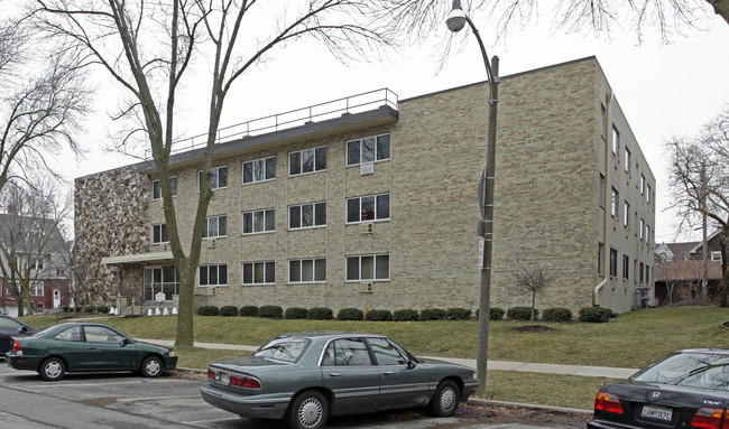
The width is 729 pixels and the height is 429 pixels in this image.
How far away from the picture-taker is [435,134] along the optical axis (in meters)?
25.6

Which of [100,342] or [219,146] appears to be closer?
[100,342]

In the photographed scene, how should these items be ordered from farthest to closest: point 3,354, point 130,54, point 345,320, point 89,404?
point 345,320, point 130,54, point 3,354, point 89,404

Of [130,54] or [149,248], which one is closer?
[130,54]

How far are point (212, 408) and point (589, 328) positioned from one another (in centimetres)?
1306

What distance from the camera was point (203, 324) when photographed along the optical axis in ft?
86.2

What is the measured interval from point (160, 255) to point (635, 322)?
26210 millimetres

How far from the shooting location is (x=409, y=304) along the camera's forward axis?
25.8 m

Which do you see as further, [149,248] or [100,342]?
[149,248]

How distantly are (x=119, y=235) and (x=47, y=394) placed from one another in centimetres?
3177

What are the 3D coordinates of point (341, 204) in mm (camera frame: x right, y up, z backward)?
(-1101, 483, -28562)

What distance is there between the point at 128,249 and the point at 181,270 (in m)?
22.9

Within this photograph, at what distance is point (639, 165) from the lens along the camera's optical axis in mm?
35906

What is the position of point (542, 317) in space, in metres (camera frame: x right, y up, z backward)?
(6.52, -3.79, -21.89)

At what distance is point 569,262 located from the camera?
21938 millimetres

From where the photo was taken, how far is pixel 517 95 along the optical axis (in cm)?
2361

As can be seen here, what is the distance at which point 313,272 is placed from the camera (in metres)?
29.4

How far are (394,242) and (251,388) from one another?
1914 centimetres

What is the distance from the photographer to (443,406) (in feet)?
30.7

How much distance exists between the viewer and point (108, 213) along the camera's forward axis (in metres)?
41.7

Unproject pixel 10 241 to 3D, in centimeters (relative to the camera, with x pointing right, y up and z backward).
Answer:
(-2730, -208, -4603)

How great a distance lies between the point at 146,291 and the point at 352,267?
17.5 meters

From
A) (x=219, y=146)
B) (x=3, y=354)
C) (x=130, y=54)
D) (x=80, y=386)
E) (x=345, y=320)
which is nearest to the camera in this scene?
(x=80, y=386)
